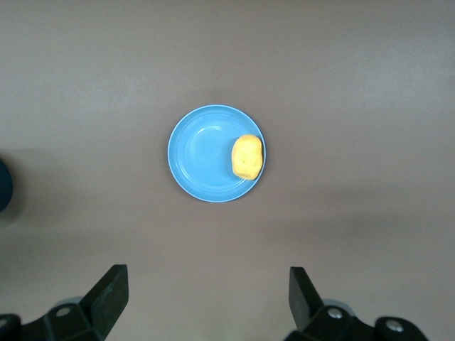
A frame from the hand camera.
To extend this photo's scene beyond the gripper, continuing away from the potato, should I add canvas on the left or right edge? left
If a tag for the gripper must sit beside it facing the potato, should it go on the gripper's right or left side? right
